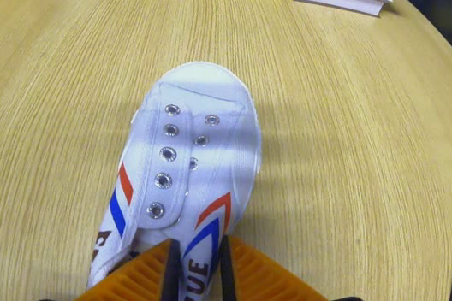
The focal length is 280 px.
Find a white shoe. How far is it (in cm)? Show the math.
Position in the image: (182, 168)
Edges: (116, 177), (242, 215)
Span in the image = sqrt((242 - 116)**2 + (215 - 177)**2) = 132 px
Real span ~ 7.0 cm
Distance = focal length * real span / span in the image = 280 * 7.0 / 132 = 14.8 cm
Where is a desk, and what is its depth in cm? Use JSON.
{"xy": [371, 133], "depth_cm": 21.1}
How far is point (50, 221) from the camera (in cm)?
16.3
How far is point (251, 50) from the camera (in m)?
0.265
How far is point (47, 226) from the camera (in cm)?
16.1
